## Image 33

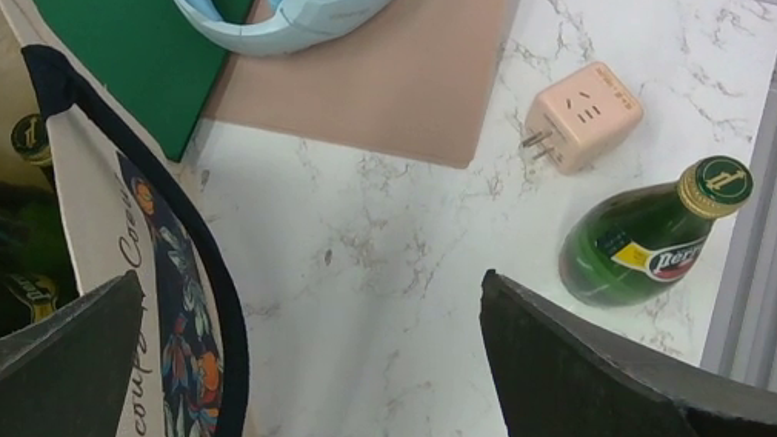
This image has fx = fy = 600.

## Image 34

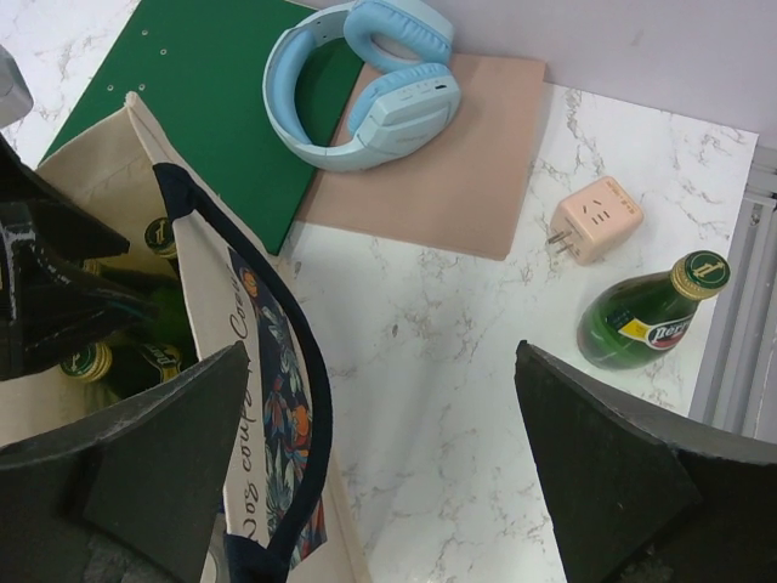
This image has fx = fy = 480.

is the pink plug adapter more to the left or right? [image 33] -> right
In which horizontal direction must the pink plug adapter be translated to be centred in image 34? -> left
